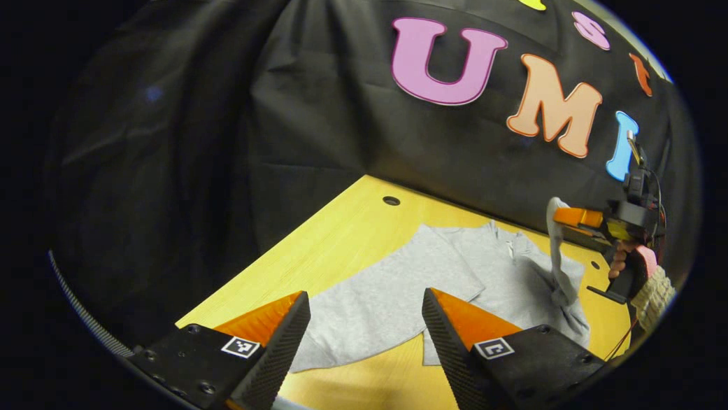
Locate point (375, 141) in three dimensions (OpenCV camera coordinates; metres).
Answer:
(0.036, -0.232, 0.695)

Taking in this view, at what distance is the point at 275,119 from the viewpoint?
625 mm

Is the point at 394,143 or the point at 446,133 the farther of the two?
the point at 394,143

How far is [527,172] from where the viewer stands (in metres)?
0.557

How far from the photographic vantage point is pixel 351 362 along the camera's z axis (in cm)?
22.9

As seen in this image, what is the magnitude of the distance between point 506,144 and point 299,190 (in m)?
0.703

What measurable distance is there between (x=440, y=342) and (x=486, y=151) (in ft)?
2.106

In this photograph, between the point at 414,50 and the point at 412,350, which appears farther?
the point at 414,50

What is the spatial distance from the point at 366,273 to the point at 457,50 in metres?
0.685

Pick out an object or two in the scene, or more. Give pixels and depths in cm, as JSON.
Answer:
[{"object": "yellow table", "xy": [341, 236], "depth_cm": 46.9}, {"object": "grey shirt", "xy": [369, 306], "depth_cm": 32.0}]

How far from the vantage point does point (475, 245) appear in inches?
20.55

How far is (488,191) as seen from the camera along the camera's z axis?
0.638m

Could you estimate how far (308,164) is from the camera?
28.43 inches

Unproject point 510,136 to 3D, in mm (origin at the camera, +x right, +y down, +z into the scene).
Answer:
(430, -228, 529)

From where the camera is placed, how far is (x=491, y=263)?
47.1cm

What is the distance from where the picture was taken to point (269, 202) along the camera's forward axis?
77.9 cm

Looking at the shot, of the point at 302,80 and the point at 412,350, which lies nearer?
the point at 412,350

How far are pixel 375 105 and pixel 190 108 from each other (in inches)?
20.82
